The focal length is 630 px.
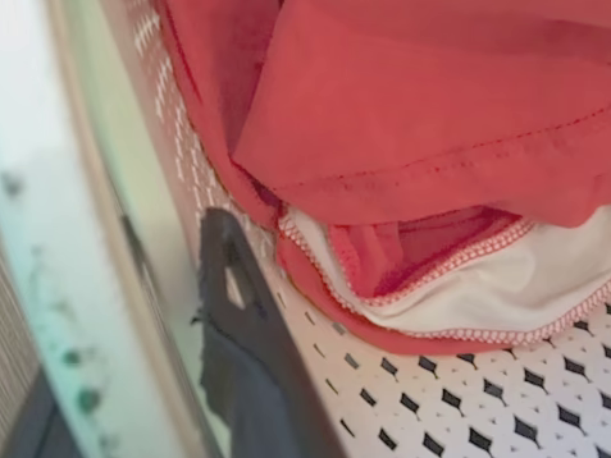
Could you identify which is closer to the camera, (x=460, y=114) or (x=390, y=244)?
(x=460, y=114)

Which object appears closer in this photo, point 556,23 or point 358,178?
point 556,23

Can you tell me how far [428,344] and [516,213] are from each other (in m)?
0.05

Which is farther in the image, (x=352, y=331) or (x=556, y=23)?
(x=352, y=331)

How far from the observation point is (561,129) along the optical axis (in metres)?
0.17

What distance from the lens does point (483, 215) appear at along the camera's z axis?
7.56 inches

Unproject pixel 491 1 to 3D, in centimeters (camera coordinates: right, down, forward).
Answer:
(3.9, -4.8, 13.5)

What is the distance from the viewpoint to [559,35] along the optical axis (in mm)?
150

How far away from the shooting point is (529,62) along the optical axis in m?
0.16

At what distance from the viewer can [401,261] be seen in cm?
19.1

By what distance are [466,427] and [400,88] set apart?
90mm

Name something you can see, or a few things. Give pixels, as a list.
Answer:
- white side handle (16,129)

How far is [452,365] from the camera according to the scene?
197 millimetres

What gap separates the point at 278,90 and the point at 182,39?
0.102 feet

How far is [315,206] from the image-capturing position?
17.1cm

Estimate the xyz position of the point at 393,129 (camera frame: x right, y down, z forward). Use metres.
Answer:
(0.021, -0.025, 0.160)

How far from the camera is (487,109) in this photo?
162 millimetres

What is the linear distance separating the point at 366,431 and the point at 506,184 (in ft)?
0.24
